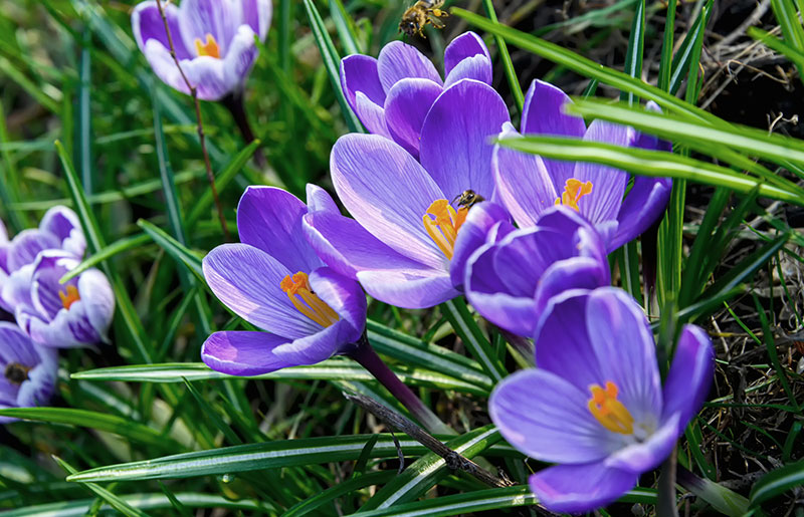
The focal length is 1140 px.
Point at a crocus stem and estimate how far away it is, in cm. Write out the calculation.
Position in the image: (397, 388)
Edges: (356, 343), (444, 434)
Size in the image = √((444 - 356)² + (434 - 343)²) = 127 px
Actual size ≈ 3.7 cm
Depth = focal length × actual size / size in the image = 1140 × 3.7 / 127 = 33.2 cm
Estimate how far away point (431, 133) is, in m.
0.313
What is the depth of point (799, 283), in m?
0.358
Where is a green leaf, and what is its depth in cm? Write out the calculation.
Position in the image: (260, 458)
Edges: (67, 478), (514, 450)
Size in the image = √((514 - 67)² + (478 - 450)²) = 448 px
Actual size ≈ 12.7 cm
Depth = focal length × actual size / size in the image = 1140 × 12.7 / 448 = 32.3 cm
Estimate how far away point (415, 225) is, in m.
0.321
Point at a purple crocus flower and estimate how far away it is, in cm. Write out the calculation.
Position in the image: (413, 202)
Edges: (361, 282), (489, 87)
Size in the image = √((489 - 361)² + (282 - 87)²) = 233 px
Actual size ≈ 6.4 cm
Depth = focal length × actual size / size in the image = 1140 × 6.4 / 233 = 31.3 cm
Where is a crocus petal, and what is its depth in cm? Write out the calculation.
Position in the image: (624, 350)
Edges: (601, 287), (649, 418)
Size in the image = √((649 - 601)² + (418 - 287)²) = 140 px
Actual size ≈ 3.2 cm
Depth = focal length × actual size / size in the image = 1140 × 3.2 / 140 = 26.1 cm
